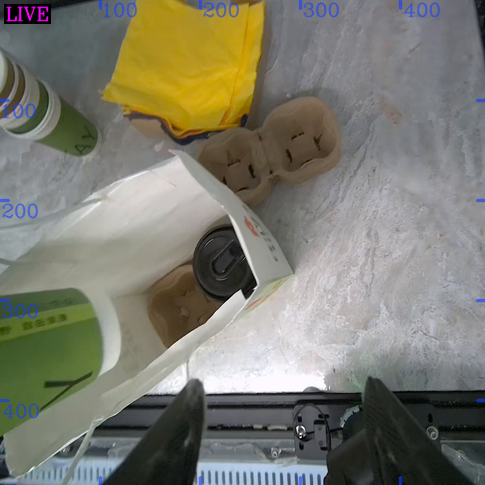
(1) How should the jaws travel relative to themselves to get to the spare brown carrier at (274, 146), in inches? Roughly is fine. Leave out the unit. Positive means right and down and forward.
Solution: +0, -1, +14
